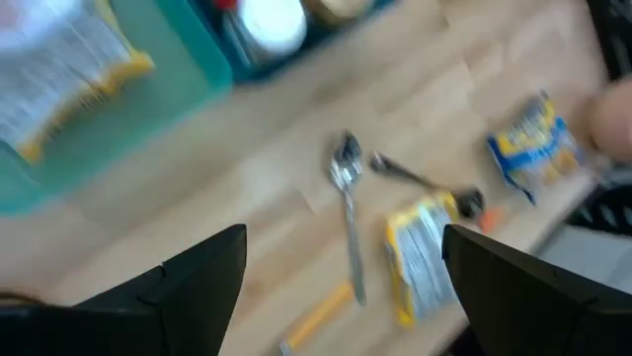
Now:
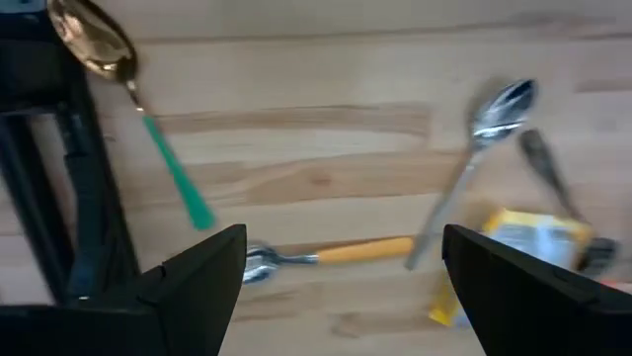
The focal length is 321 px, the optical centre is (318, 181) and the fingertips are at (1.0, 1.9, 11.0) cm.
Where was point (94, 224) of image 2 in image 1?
out of view
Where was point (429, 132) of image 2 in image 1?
[306, 202]
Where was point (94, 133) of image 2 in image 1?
out of view
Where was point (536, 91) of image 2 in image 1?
[355, 138]
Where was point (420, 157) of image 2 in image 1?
[313, 221]
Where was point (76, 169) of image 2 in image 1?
out of view
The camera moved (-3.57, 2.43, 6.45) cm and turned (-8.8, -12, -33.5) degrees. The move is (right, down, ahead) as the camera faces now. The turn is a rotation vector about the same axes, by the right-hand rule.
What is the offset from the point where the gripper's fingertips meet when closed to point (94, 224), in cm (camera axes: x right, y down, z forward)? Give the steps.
Same point in image 1: out of view, so can't triangulate
Depth by eye ≈ 25.9 cm
Right of the camera ≈ -18.3 cm
Down from the camera ≈ 3.6 cm
Offset = (right, down, depth) − fingertips = (-18.3, 3.6, 25.9) − (1.0, 1.9, 11.0) = (-19.3, 1.7, 14.9) cm
Between the fingers? no
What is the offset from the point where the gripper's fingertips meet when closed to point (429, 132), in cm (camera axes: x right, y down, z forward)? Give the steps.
Same point in image 1: (306, 202)
Lens distortion: small
With the camera's turn undone = (306, 202) rotated by (8.8, 12, 33.5) degrees = (375, 164)
Shift in x = 375 − 429 = -54 px
Pixels from centre = 375 − 318 = 57 px
Depth = (focal length × move right − pixels from centre × move ahead) ÷ shift = (321 × (-3.57) − 57 × 6.45) ÷ (-54) = (-1145.97 − 367.65) ÷ (-54) = -1513.62 ÷ (-54) = 28.0 cm
Right of the camera = (x − centre x) × depth ÷ focal length = (429 − 318) × 28.0 ÷ 321 = 9.7 cm
Down from the camera = (y − centre y) × depth ÷ focal length = (132 − 181) × 28.0 ÷ 321 = -4.3 cm
Offset = (right, down, depth) − fingertips = (9.7, -4.3, 28.0) − (1.0, 1.9, 11.0) = (8.7, -6.2, 17.0) cm
Between the fingers? no
